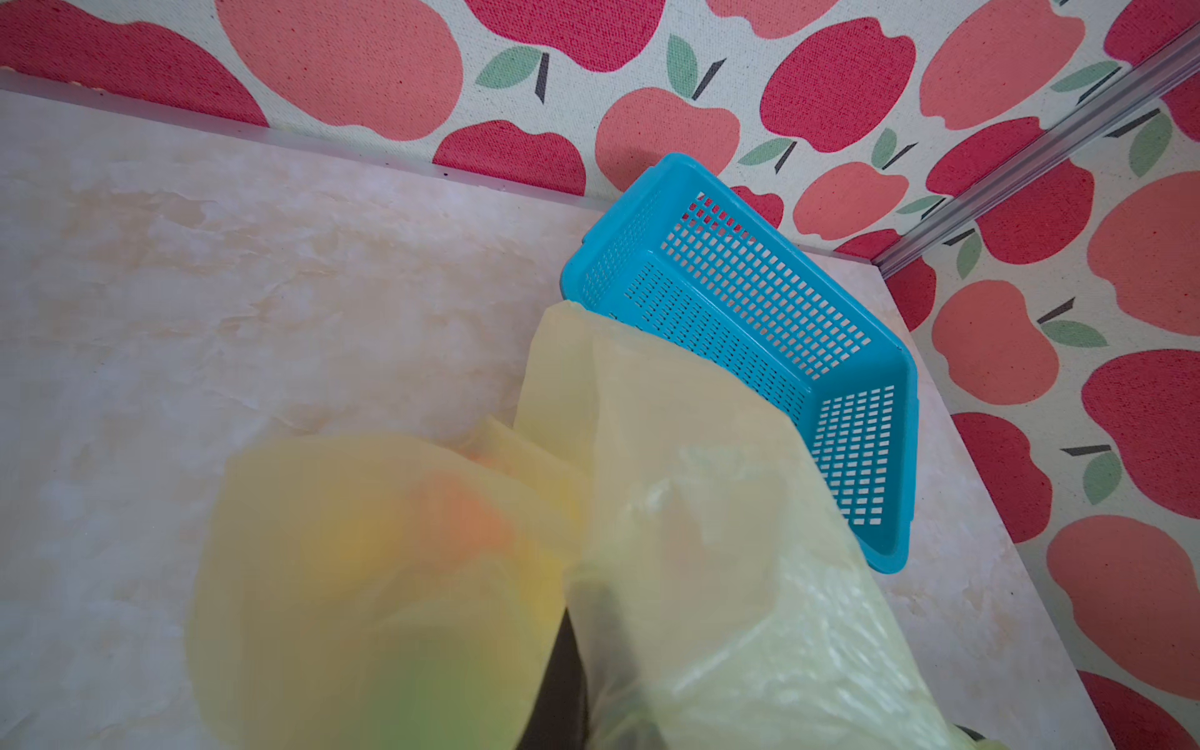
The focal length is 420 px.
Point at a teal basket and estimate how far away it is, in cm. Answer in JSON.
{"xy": [681, 264], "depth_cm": 51.6}
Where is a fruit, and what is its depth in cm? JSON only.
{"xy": [1006, 50], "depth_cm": 48.2}
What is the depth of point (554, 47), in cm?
40.0
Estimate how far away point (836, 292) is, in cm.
46.2
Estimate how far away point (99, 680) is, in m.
0.221
